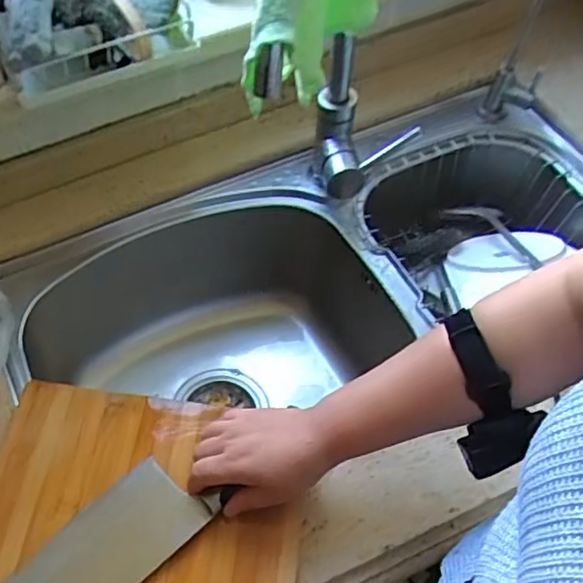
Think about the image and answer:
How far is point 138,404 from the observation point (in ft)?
1.853

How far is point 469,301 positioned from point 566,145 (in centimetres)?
29.4

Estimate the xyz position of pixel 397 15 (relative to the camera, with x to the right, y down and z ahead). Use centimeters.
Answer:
(12.5, -33.7, 85.9)

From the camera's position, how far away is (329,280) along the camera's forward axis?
824mm

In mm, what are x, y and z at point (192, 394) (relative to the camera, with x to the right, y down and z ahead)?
(-147, 153, 867)

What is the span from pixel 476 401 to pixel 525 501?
12.3 centimetres

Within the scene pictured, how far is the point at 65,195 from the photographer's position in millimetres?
762

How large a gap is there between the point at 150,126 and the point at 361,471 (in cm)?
49.5

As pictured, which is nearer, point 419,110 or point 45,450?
point 45,450

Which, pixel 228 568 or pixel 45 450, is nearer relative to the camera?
pixel 228 568

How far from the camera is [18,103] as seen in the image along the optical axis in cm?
64.0

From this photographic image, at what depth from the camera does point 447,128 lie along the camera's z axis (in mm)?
881

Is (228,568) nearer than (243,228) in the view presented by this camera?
Yes

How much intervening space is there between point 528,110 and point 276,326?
43.1 cm

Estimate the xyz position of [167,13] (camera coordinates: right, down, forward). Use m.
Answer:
(-0.132, -0.280, 0.669)

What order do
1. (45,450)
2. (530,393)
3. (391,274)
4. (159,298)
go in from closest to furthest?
(530,393) → (45,450) → (391,274) → (159,298)

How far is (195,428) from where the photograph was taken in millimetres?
538

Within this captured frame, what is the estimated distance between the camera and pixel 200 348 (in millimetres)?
899

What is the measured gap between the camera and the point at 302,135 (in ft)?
2.763

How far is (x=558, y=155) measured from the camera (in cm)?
87.1

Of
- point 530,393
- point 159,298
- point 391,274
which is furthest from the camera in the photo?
point 159,298

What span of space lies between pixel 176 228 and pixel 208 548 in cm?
43.1

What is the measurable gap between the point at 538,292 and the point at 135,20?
19.06 inches
